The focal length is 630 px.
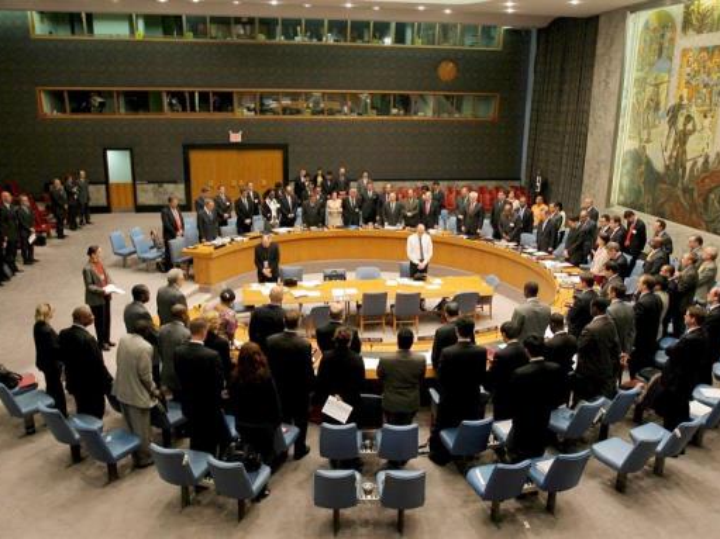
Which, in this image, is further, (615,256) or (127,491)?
(615,256)

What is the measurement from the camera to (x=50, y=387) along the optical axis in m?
6.33

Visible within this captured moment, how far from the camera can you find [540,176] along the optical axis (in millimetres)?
17439

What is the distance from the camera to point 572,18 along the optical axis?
15451 mm

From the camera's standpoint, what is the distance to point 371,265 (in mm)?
13193

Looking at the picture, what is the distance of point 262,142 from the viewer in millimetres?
17723

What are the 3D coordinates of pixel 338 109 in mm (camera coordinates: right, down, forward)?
(-597, -4556, 17853)

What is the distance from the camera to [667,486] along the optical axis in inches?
219

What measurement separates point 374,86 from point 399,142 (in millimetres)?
1739

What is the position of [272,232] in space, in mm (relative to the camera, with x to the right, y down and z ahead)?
(-1736, -729, 12538)

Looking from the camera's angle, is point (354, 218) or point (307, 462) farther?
point (354, 218)

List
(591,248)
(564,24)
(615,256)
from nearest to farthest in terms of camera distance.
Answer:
(615,256), (591,248), (564,24)

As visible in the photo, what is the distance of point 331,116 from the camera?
1782 centimetres

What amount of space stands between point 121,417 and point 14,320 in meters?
4.10

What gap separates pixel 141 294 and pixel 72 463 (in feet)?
5.63

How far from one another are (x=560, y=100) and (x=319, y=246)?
795 centimetres

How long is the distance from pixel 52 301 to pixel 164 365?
5.52 m

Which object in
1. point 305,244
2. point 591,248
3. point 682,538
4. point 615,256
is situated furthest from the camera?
point 305,244

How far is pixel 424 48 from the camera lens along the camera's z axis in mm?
17635

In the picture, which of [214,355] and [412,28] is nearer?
[214,355]

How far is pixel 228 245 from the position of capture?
11397 millimetres

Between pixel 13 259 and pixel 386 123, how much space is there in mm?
10386

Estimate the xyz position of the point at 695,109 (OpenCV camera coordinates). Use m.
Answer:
(6.16, -2.95, 11.49)
